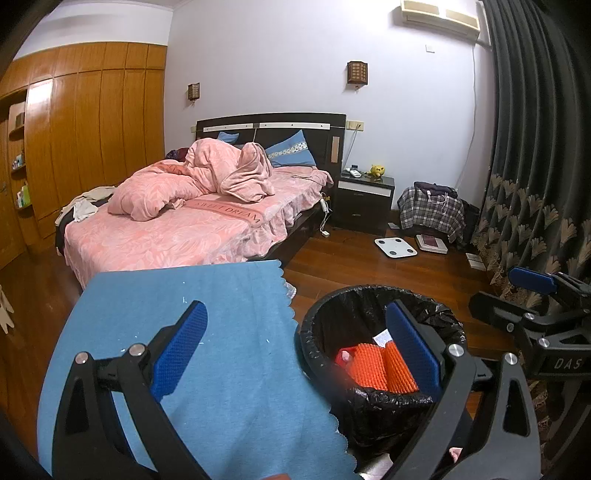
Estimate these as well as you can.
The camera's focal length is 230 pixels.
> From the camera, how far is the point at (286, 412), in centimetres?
About 26.3 cm from the camera.
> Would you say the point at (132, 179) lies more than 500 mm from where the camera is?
Yes.
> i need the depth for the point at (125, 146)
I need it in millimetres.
Roughly 2333 mm.
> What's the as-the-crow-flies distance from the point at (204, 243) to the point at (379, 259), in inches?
It's about 49.0 in.
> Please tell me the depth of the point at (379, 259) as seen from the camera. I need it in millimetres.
I'd say 1602 mm.
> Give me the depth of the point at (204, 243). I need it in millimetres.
The point at (204, 243) sits about 818 mm away.
